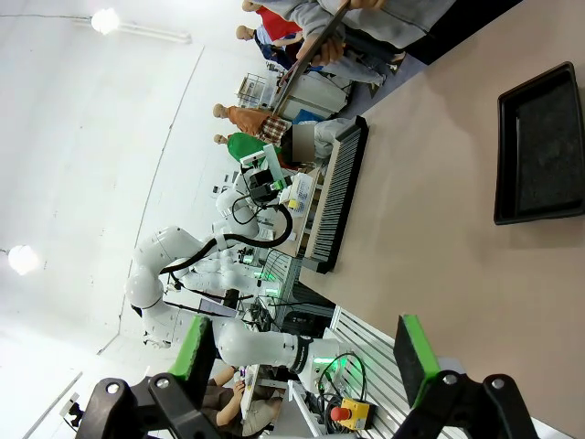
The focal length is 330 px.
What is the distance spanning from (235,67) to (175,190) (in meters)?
2.59

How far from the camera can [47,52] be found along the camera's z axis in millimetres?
4226

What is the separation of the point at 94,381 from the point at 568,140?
15.212 ft

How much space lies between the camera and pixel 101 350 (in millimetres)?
4245

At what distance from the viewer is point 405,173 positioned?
67.6 centimetres

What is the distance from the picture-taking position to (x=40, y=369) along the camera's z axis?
289.4 cm

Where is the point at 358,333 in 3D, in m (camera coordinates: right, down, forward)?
(0.198, 0.327, 0.971)

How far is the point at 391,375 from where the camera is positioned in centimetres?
73.8

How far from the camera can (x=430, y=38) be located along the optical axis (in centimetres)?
70.8

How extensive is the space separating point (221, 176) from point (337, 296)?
5.07 metres

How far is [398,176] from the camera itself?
0.70m

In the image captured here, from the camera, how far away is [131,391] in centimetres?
8.8

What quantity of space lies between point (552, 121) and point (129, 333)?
621.5 cm

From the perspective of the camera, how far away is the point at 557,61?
29.8cm

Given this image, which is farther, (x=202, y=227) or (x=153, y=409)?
(x=202, y=227)

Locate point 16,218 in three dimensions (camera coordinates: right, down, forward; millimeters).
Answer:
(-4873, -167, 4278)

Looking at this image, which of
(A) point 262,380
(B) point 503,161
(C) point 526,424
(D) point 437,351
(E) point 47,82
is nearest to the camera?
(C) point 526,424

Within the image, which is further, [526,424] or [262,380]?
[262,380]

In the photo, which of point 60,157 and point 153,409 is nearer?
point 153,409

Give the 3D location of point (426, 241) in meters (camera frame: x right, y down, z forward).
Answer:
(0.229, 0.025, 0.541)

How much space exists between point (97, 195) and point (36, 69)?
2846mm

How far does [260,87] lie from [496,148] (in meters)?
5.45

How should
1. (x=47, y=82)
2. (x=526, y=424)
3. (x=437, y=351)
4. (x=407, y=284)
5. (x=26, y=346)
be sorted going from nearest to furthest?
(x=526, y=424) < (x=437, y=351) < (x=407, y=284) < (x=26, y=346) < (x=47, y=82)
